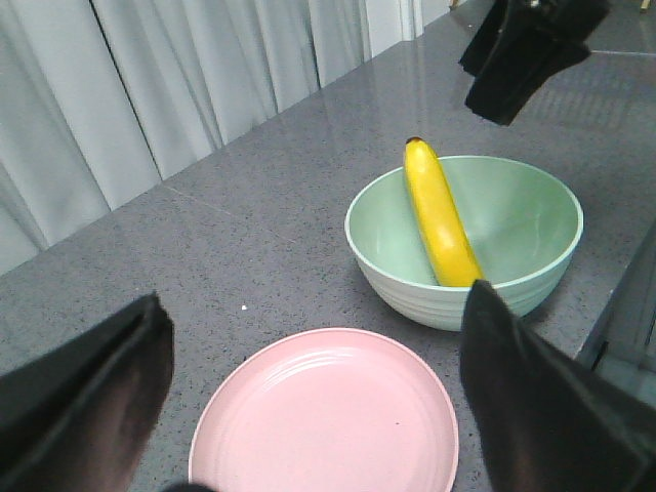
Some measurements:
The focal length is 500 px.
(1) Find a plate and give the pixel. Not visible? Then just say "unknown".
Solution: (328,420)
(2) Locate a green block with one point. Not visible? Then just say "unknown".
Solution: unknown
